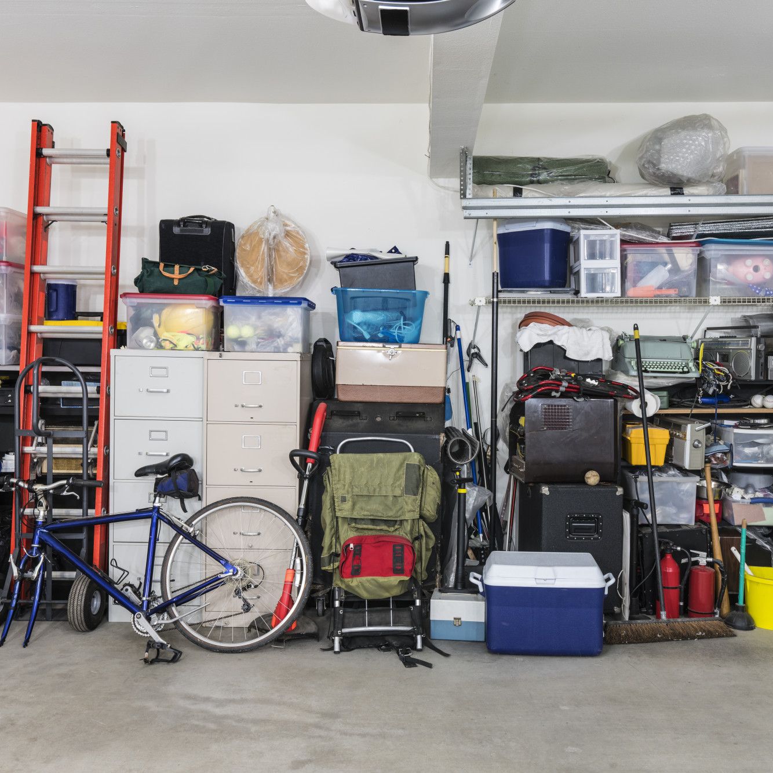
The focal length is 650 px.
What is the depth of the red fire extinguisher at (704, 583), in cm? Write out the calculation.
Opposite edges: (700, 550), (698, 616)
Physical size ~ 34.2 cm
Size in pixels = sqrt((700 - 698)**2 + (616 - 550)**2) = 66 px
Depth = focal length * physical size / size in pixels = 650 * 34.2 / 66 = 336.8 cm
